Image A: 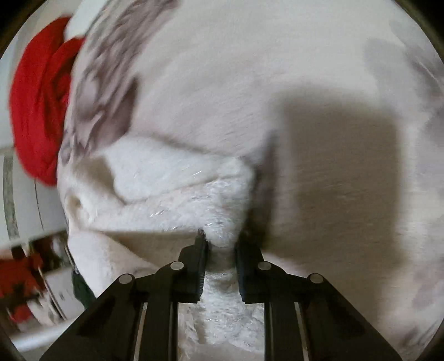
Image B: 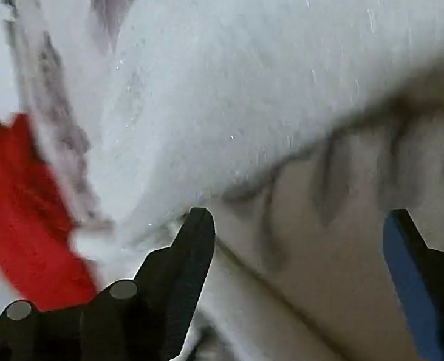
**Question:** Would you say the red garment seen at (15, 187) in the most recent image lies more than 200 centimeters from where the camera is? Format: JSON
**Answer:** {"estimate": false}

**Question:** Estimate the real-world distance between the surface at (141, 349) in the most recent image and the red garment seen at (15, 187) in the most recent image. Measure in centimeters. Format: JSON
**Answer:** {"estimate_cm": 149.2}

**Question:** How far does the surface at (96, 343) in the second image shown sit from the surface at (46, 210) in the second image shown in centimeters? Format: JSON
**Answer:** {"estimate_cm": 135.0}

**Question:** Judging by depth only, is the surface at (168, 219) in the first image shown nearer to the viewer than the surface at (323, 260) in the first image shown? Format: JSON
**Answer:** {"estimate": false}

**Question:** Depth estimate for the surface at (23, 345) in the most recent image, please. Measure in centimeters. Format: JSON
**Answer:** {"estimate_cm": 6.8}

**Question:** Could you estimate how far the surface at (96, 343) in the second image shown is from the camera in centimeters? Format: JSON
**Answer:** {"estimate_cm": 6.9}

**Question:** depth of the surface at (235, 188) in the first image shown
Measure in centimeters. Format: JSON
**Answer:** {"estimate_cm": 10.9}

